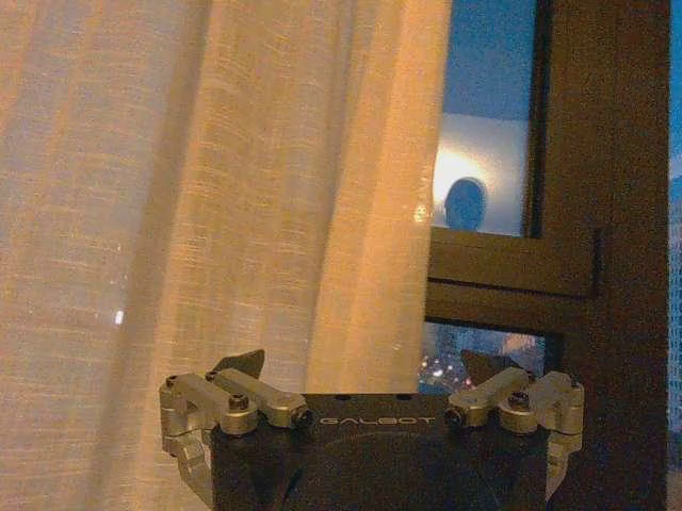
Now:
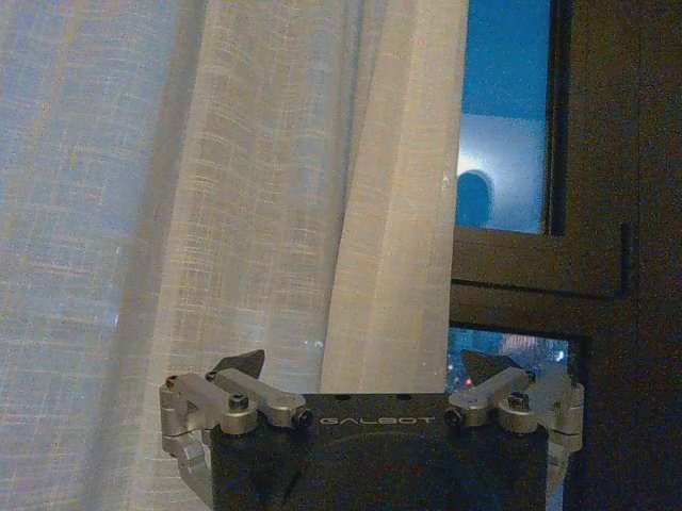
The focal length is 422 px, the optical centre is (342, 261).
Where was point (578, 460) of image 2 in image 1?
hidden
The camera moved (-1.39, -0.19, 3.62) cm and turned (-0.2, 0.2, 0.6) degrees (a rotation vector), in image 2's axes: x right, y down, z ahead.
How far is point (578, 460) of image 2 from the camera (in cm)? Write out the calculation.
In image 1: hidden, so can't triangulate
Depth ≈ 48.8 cm
